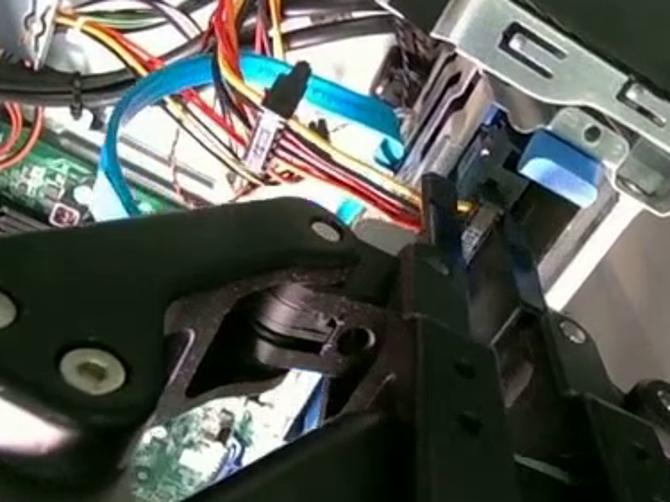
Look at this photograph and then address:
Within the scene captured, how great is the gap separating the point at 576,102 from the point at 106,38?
0.163 metres

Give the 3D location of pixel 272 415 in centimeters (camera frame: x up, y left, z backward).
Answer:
(-8.4, 3.1, -36.1)

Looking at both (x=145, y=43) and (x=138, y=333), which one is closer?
(x=138, y=333)

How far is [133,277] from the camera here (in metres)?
0.086

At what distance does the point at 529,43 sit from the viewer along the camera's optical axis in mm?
123

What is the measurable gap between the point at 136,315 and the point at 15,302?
0.039 ft

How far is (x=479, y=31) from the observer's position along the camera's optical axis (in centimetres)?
12.3

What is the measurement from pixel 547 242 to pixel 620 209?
17 mm

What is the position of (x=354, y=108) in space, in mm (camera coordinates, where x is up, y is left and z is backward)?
(38, -6, -189)

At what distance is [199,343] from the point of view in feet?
0.325

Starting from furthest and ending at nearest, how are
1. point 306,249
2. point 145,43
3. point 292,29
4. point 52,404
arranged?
1. point 145,43
2. point 292,29
3. point 306,249
4. point 52,404

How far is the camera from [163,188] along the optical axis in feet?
1.052

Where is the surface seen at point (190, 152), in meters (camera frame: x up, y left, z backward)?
(0.042, 0.061, -0.314)

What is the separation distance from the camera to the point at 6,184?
1.051 feet

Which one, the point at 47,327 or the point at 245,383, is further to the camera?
the point at 245,383

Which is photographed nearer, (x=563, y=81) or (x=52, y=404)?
(x=52, y=404)

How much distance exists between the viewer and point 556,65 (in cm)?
12.4

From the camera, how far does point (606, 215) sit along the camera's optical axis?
15.0 centimetres

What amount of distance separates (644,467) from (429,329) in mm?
34

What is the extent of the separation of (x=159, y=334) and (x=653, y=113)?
96mm

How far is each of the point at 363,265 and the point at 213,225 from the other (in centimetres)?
2.7

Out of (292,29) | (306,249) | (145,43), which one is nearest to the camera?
(306,249)

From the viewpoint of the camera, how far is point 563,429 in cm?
10.0
